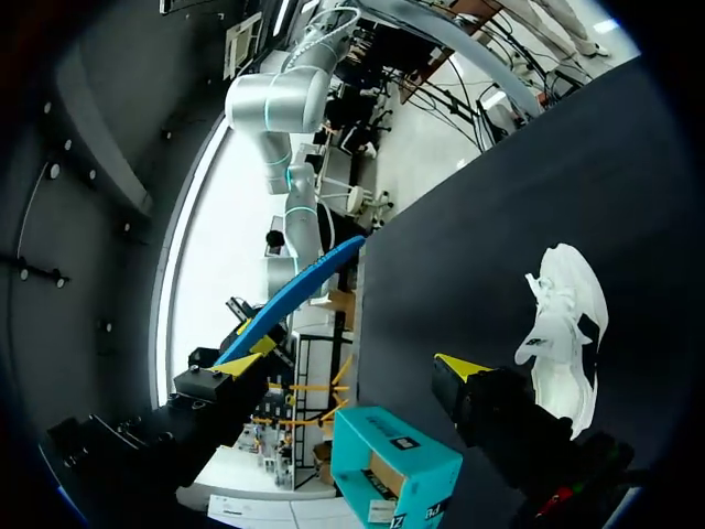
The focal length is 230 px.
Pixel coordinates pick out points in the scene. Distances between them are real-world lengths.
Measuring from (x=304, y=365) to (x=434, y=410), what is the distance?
285.5cm

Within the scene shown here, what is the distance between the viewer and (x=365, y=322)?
0.92 metres

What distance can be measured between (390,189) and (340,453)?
8.680 ft

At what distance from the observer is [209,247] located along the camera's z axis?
2785 mm

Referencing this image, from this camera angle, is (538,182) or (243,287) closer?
(538,182)

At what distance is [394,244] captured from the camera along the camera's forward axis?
0.80 m

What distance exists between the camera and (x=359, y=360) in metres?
0.91

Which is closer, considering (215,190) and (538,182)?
(538,182)

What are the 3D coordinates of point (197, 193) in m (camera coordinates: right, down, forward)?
(-2.188, -1.100, 2.685)

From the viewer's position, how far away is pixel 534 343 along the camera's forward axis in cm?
17.2

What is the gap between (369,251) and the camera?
3.267 ft

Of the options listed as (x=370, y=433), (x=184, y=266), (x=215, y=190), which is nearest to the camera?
(x=370, y=433)

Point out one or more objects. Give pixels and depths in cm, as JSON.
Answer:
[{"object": "teal shoebox", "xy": [397, 464], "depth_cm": 32.7}]

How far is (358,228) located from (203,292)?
220.8 cm

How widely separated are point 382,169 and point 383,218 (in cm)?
83.2

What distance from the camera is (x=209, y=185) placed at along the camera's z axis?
2.88 meters

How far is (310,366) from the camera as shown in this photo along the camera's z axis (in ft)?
9.95

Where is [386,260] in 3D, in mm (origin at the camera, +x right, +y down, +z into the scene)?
(130, -35, 841)
